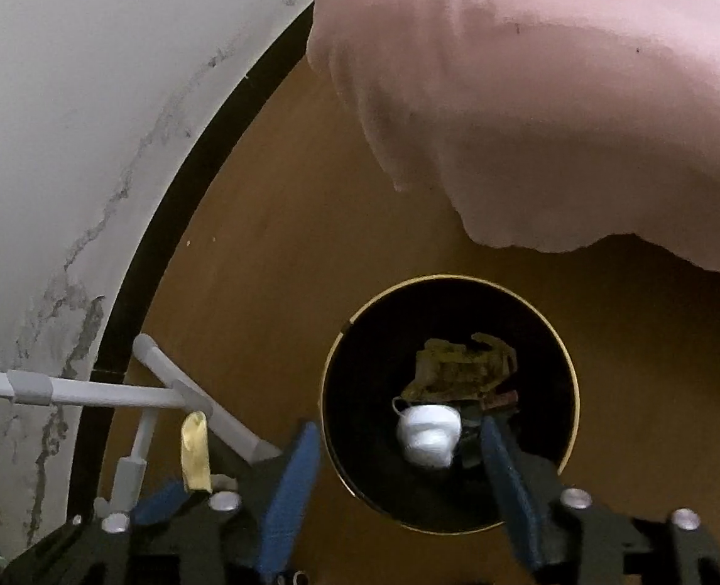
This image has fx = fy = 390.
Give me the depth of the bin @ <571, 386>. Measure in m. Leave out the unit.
0.285
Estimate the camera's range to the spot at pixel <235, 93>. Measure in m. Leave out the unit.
0.833
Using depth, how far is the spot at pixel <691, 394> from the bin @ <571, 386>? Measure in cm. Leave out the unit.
35.3
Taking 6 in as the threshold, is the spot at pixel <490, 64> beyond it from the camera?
Yes.
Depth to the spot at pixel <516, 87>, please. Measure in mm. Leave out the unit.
220
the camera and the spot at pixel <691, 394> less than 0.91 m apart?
Yes.
